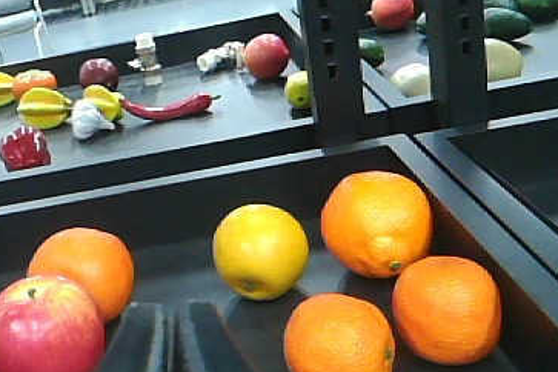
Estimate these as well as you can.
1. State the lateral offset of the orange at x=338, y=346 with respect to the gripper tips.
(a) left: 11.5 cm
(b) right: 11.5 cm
b
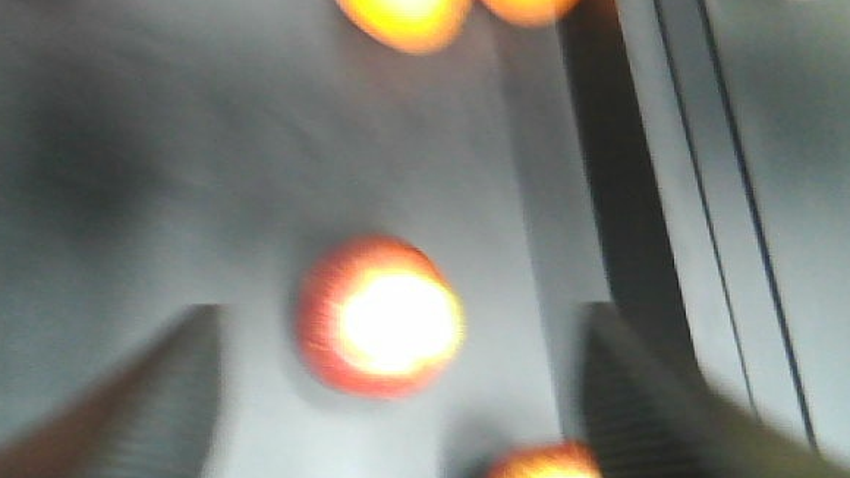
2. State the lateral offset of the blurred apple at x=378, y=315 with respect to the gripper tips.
Left: 1.1 cm
